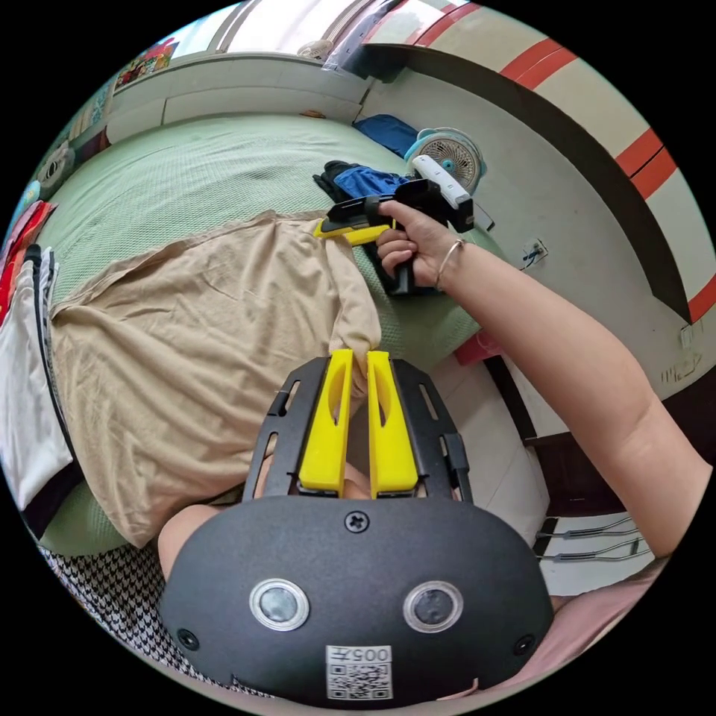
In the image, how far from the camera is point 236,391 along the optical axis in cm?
20.3

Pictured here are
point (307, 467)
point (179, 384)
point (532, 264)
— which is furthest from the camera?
point (532, 264)

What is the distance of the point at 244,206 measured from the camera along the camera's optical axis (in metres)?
0.288

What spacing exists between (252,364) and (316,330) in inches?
3.60

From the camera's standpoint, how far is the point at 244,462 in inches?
7.79

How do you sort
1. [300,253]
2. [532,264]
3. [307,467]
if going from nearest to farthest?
[307,467] → [300,253] → [532,264]

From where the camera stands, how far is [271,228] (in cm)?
27.9

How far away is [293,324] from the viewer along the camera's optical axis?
0.832 feet

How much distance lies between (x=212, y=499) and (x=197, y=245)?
36.0cm

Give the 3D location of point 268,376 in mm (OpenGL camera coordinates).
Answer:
(-106, -15, -222)

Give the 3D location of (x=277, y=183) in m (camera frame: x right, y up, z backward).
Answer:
(-0.193, 0.403, -0.344)

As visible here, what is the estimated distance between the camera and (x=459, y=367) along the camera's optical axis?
44.34 inches

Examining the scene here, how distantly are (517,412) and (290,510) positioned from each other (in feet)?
5.306

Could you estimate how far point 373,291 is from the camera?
13.05 inches

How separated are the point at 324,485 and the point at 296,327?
221 mm

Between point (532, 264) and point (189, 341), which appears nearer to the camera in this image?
point (189, 341)

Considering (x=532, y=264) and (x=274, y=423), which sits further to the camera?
(x=532, y=264)

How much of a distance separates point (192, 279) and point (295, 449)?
0.288 m

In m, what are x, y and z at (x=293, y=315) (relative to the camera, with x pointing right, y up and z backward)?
(-0.089, 0.061, -0.257)

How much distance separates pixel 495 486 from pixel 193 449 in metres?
1.444

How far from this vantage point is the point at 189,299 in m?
0.210

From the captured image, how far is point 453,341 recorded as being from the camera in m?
0.444

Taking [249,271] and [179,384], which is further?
[249,271]
